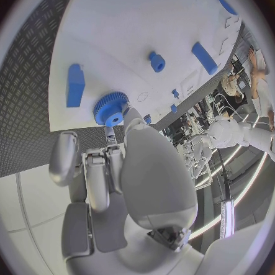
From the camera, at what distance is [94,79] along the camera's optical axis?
0.246 feet

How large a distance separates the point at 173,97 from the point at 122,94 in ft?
0.615

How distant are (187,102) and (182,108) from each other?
51 millimetres

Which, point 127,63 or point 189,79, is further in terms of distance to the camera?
point 189,79

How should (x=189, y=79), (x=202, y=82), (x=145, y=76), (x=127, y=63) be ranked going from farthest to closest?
1. (x=202, y=82)
2. (x=189, y=79)
3. (x=145, y=76)
4. (x=127, y=63)

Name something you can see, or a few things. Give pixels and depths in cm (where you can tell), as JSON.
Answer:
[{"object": "small blue block", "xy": [75, 85], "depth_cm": 4.5}, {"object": "gear", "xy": [111, 109], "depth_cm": 11.7}, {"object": "board", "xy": [143, 34]}]

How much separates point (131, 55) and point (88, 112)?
90mm

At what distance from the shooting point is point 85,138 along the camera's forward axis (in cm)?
18.0

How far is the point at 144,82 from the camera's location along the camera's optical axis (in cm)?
12.2

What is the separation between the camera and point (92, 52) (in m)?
0.051

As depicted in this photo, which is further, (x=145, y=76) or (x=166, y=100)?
(x=166, y=100)

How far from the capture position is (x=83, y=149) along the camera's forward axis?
0.228m

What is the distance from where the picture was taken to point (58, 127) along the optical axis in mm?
94

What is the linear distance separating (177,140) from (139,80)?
2.020 m

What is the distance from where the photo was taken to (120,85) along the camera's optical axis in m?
0.105

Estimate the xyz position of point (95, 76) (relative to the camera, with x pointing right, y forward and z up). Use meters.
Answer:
(-0.043, 0.073, 0.052)

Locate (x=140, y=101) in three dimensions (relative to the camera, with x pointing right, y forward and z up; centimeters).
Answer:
(0.7, 17.0, 6.0)

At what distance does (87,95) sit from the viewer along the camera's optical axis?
8.8cm
